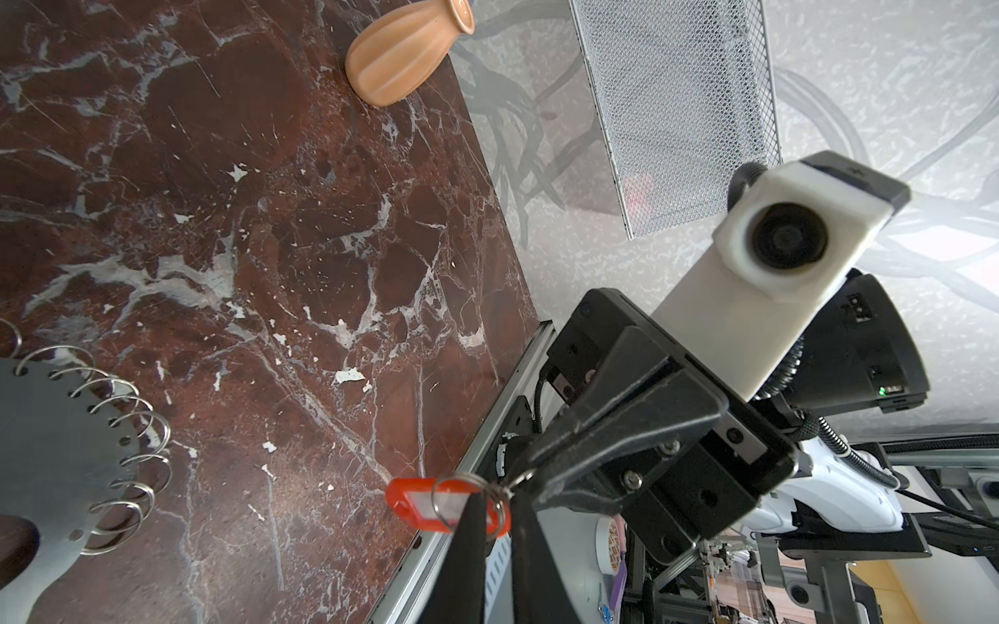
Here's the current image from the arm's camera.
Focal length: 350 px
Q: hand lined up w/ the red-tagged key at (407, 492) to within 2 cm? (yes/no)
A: No
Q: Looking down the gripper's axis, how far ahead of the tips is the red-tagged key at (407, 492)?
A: 15 mm
